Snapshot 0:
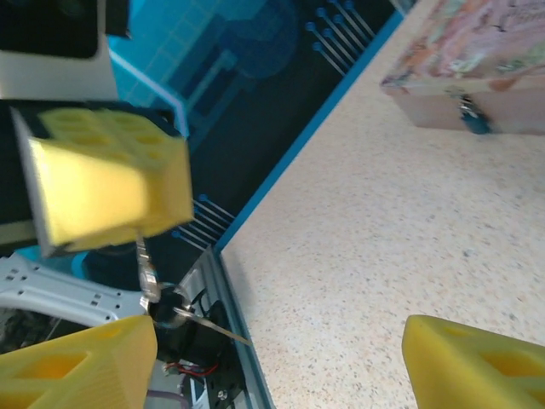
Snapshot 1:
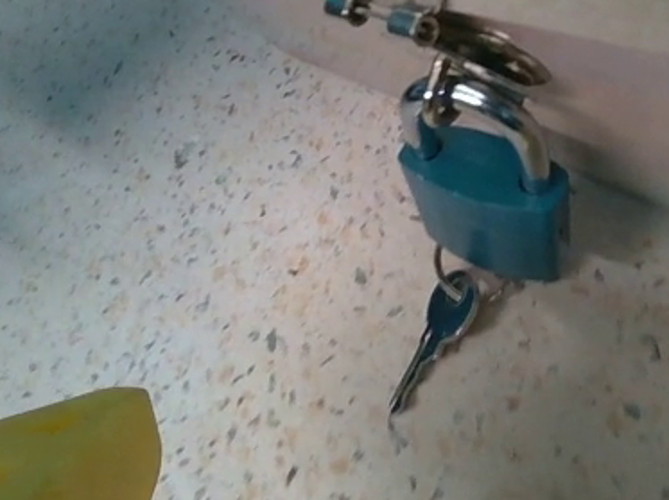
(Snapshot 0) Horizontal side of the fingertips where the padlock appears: right
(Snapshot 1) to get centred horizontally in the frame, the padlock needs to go left.
